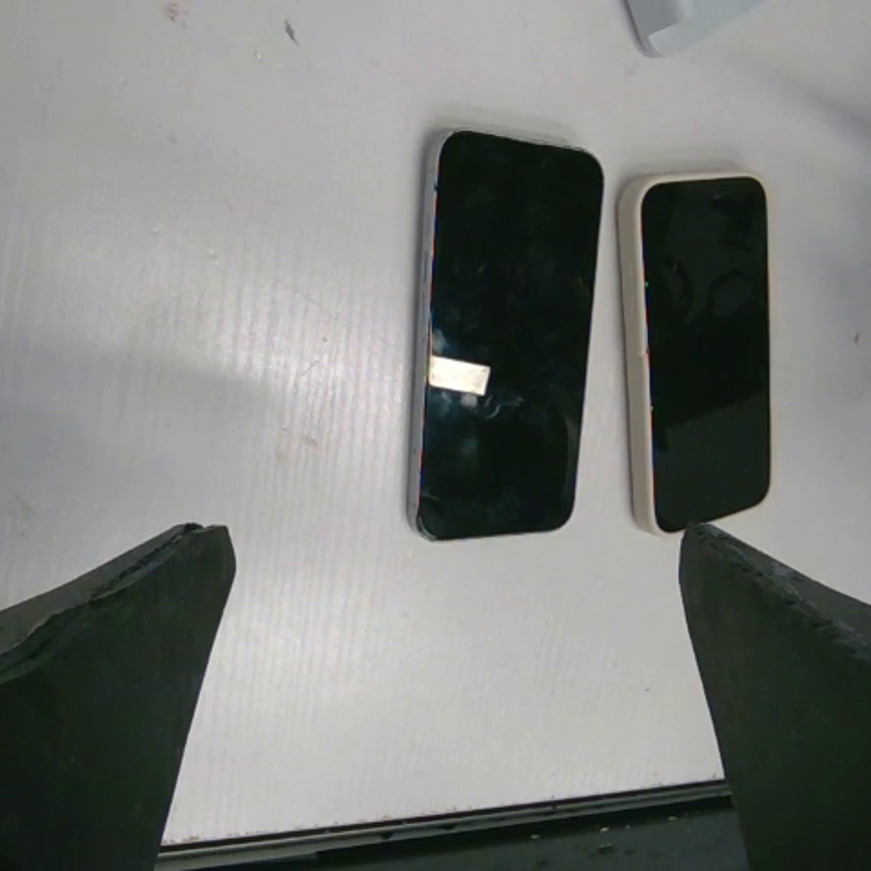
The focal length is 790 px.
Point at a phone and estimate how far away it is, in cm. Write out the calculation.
Pixel: (512, 191)
Opposite edges: (489, 536), (518, 140)
Apparent size = √((518 − 489)² + (536 − 140)²) = 397 px
True size ≈ 14.3 cm
Distance = focal length × true size ÷ apparent size = 790 × 14.3 ÷ 397 = 28.5 cm
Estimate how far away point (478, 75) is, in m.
0.274
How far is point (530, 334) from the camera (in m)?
0.291
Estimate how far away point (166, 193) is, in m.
0.232
